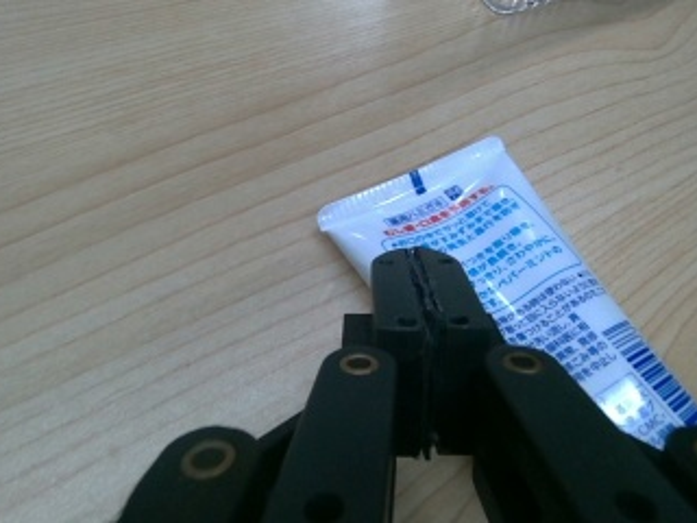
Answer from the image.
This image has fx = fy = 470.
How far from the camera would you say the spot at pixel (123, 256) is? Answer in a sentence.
In camera coordinates, the spot at pixel (123, 256) has a depth of 13.0 centimetres.
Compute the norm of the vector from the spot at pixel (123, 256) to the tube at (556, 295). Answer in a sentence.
The actual distance between the spot at pixel (123, 256) and the tube at (556, 295) is close to 11.1 centimetres.
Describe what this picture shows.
A closed black gripper is held over a white squeeze tube with blue and red Japanese text, lying on a light wood-grain surface.
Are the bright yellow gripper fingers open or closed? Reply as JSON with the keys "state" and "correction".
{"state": "closed", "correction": "The gripper fingers are black, not bright yellow."}
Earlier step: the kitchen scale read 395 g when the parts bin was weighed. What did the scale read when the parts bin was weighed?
The scale read 395 g.
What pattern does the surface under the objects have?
Light wood grain
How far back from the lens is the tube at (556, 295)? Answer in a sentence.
Along the camera's viewing axis, the tube at (556, 295) is 10.5 centimetres out.
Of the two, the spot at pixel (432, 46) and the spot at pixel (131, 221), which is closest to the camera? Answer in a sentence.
Of the spot at pixel (432, 46) and the spot at pixel (131, 221), the one in front from the camera's view is the spot at pixel (131, 221).
